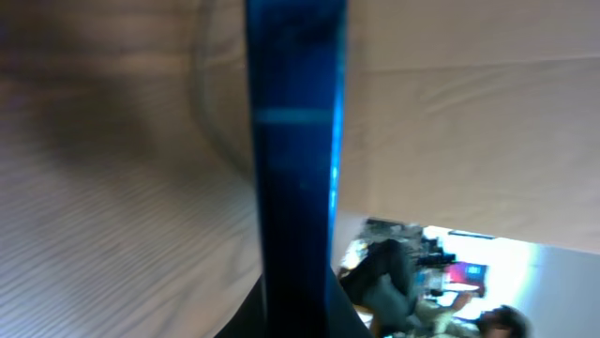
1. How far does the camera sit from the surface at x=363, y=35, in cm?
70.4 cm
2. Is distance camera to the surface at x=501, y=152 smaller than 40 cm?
no
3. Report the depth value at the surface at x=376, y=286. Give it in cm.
180.7 cm
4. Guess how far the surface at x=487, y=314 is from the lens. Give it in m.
1.728 m
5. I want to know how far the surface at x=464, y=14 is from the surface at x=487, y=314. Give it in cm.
175.7 cm
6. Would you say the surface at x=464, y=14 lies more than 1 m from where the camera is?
no
